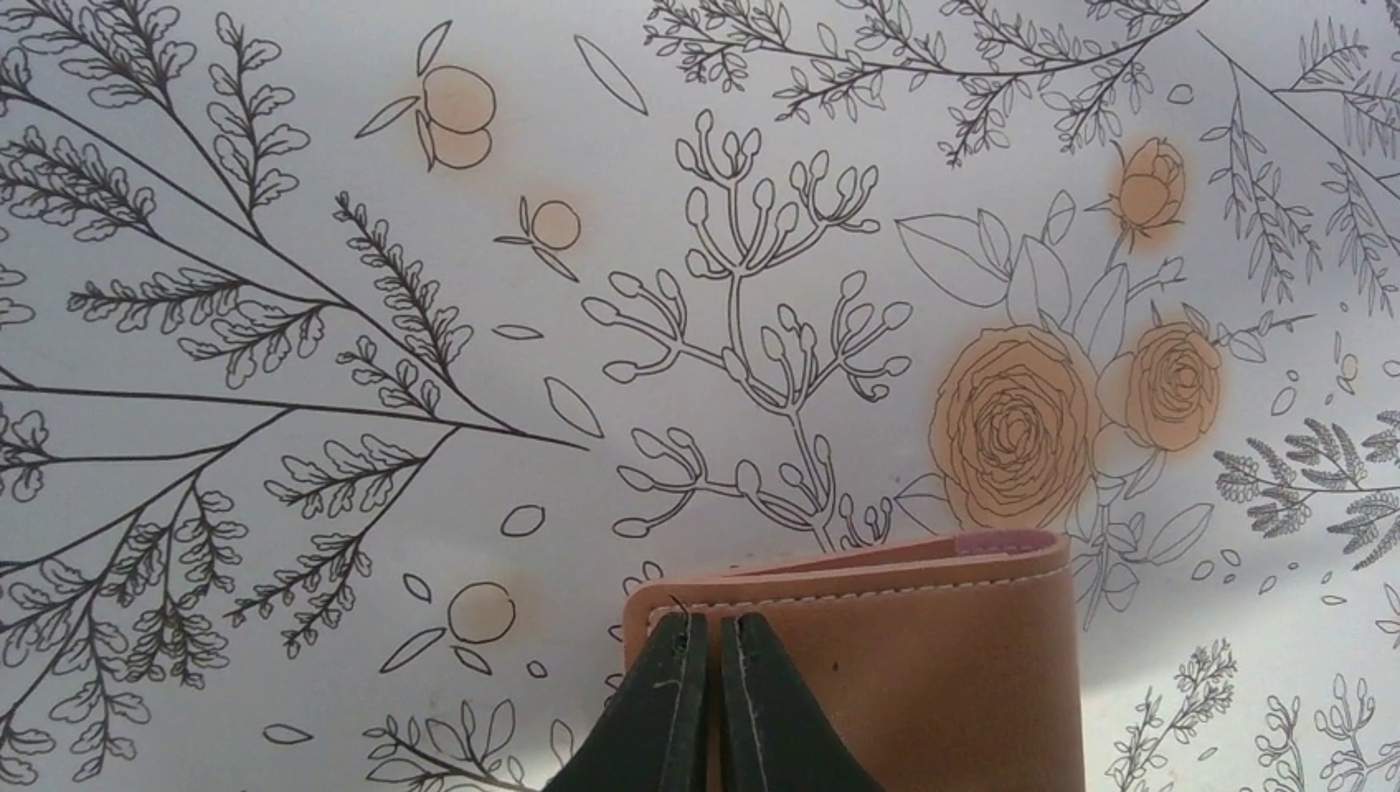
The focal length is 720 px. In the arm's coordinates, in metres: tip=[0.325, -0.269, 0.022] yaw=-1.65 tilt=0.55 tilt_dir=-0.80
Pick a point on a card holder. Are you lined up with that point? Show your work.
Card holder: pixel (925, 627)
Spot straight below the gripper: (716, 651)
Error right in the picture ≈ 0.032 m
Error up in the picture ≈ 0.000 m
Picture right, in the arm's axes = (cos(yaw), sin(yaw)) = (cos(-1.65), sin(-1.65)) = (-0.079, -0.997)
Picture up, in the arm's axes = (-sin(yaw), cos(yaw)) = (0.997, -0.079)
Move = error right * picture right + error up * picture up = 0.032 * (-0.079, -0.997) + 0.000 * (0.997, -0.079) = (-0.003, -0.032) m
New position = tip + move = (0.325, -0.269) + (-0.003, -0.032) = (0.322, -0.301) m
Length of the move = sqrt((-0.003)^2 + (-0.032)^2) = 0.032 m
Lined up (within 0.02 m)? 0.032 >= 0.02, so no
